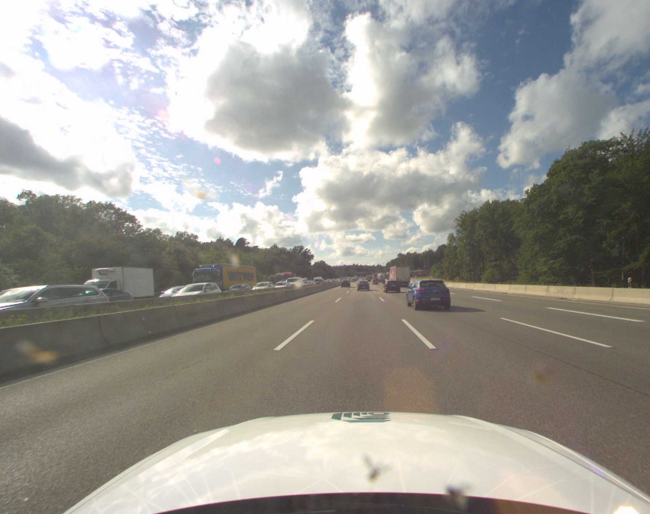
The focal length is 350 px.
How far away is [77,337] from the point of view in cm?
833

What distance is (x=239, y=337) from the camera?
989cm

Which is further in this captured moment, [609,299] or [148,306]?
[609,299]

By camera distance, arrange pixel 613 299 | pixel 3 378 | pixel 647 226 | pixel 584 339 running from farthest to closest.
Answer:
pixel 647 226 → pixel 613 299 → pixel 584 339 → pixel 3 378

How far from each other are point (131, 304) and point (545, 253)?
253ft

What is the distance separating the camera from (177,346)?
8835 millimetres

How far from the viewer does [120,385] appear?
5.59 m

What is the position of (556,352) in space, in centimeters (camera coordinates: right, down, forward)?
(461, 186, 653)

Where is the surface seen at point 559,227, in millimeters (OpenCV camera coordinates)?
(34880, -4297, 49853)

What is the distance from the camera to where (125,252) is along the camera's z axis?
185 feet

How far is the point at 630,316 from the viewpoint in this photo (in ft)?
38.6

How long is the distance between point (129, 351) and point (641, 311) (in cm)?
1830

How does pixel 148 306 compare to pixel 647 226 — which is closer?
pixel 148 306

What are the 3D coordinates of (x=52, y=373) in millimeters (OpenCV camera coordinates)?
(-4777, 2038, 6593)

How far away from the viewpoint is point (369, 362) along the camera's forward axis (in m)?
6.36

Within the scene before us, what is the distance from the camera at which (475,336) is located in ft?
28.9

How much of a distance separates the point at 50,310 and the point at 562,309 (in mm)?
18520

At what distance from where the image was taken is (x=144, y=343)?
9.43 meters

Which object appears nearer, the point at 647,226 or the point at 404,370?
the point at 404,370

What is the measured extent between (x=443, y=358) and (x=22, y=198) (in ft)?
321

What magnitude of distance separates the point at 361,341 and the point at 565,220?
177ft

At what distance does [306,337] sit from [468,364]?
4786 mm

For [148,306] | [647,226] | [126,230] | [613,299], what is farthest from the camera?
[126,230]
